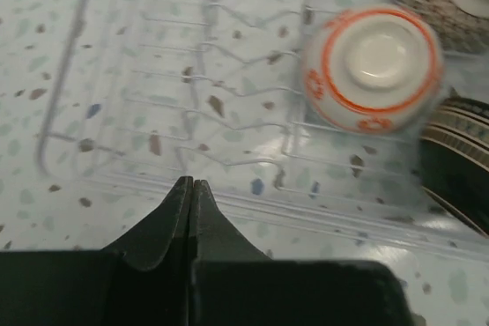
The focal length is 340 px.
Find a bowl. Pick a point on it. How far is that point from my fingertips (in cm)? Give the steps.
Where the fingertips would meet: pixel (193, 185), depth: about 14.8 cm
Bowl: pixel (372, 69), depth: about 24.8 cm
Forward = object depth - fingertip depth = 24.8 - 14.8 = 10.0 cm
Right of the fingertips: about 12.4 cm
Down from the fingertips: about -6.8 cm
Distance = sqrt(forward^2 + right^2 + down^2) = sqrt(10.0^2 + 12.4^2 + (-6.8)^2) = 17.3 cm
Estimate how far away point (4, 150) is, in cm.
37.5
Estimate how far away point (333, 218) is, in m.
0.32
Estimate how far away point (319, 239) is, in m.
0.32
